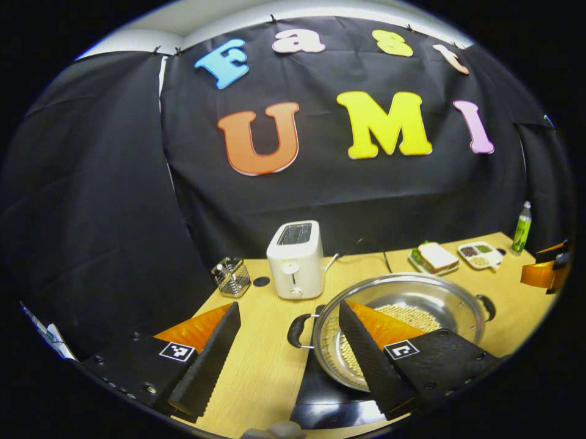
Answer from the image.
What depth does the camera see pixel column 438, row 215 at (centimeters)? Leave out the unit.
61.1
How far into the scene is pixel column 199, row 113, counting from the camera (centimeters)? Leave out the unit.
59.5
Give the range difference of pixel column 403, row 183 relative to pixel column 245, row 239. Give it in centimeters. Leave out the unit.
-14.1
